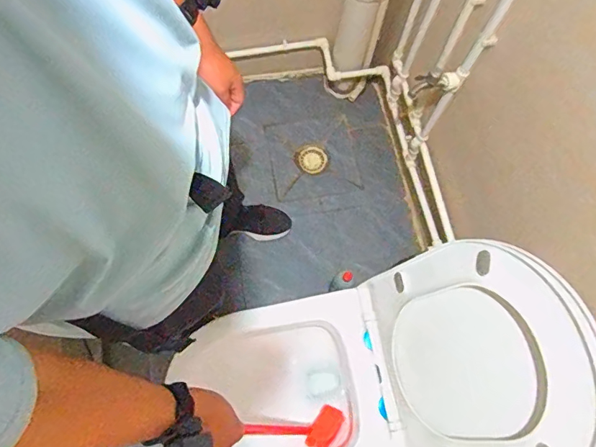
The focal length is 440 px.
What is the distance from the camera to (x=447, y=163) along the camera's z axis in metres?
1.121

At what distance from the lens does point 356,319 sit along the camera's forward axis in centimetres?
91.9

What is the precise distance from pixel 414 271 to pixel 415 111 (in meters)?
0.607

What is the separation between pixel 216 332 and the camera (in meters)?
1.021

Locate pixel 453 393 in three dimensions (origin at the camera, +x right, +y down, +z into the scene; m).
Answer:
(0.273, 0.297, 0.780)

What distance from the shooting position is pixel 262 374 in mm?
1039

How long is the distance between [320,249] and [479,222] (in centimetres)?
52.5

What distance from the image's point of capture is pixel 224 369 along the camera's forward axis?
3.374 feet

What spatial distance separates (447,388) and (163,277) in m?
0.570

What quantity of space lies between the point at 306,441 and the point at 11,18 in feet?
3.124

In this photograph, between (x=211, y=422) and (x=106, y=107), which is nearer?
(x=106, y=107)

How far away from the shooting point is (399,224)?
4.630 feet

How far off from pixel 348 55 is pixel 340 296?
798 millimetres

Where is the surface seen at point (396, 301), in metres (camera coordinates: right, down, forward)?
(0.194, 0.153, 0.873)

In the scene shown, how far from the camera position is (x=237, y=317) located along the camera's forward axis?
0.940m

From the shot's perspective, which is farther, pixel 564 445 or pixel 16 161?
pixel 564 445

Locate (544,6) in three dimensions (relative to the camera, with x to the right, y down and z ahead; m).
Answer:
(0.408, -0.359, 0.724)

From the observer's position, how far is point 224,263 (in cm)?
133.4

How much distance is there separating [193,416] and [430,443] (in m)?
0.464

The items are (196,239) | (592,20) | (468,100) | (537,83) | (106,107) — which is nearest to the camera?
(106,107)

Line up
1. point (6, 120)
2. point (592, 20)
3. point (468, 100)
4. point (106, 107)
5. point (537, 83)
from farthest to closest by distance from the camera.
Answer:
point (468, 100) > point (537, 83) > point (592, 20) > point (106, 107) > point (6, 120)

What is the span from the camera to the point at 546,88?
2.509 feet

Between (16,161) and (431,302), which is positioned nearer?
(16,161)
